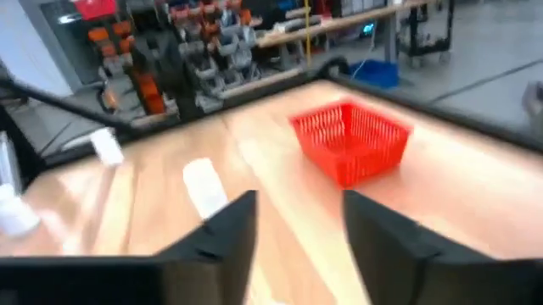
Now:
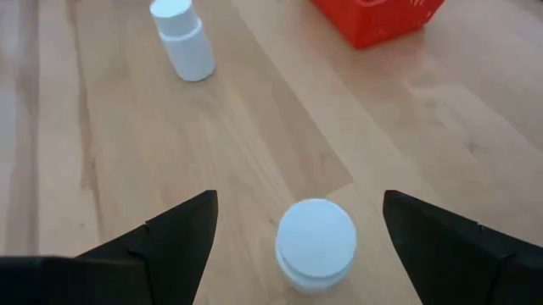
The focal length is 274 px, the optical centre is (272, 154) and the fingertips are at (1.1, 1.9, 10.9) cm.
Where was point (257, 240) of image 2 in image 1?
out of view
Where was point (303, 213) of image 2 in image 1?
out of view
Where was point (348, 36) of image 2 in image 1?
[334, 178]
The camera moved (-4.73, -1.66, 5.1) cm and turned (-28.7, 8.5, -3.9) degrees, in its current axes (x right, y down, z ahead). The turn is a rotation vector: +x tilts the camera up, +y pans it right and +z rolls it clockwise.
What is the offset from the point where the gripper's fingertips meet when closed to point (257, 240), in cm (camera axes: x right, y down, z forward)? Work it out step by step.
Same point in image 1: out of view, so can't triangulate
Depth ≈ 19.2 cm
Right of the camera = (x − centre x) × depth / focal length = (257 − 272) × 19.2 / 274 = -1.1 cm
Down from the camera = (y − centre y) × depth / focal length = (240 − 154) × 19.2 / 274 = 6.0 cm
From the fingertips = (right, down, depth) − fingertips = (-1.1, 6.0, 19.2) − (1.1, 1.9, 10.9) = (-2.2, 4.1, 8.3) cm
Would the fingertips close on that exact spot? no
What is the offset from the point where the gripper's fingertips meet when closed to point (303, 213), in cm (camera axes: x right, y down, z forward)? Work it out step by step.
Same point in image 1: out of view, so can't triangulate
Depth ≈ 13.6 cm
Right of the camera = (x − centre x) × depth / focal length = (303 − 272) × 13.6 / 274 = 1.5 cm
Down from the camera = (y − centre y) × depth / focal length = (213 − 154) × 13.6 / 274 = 2.9 cm
From the fingertips = (right, down, depth) − fingertips = (1.5, 2.9, 13.6) − (1.1, 1.9, 10.9) = (0.4, 1.0, 2.7) cm
Would the fingertips close on that exact spot? no
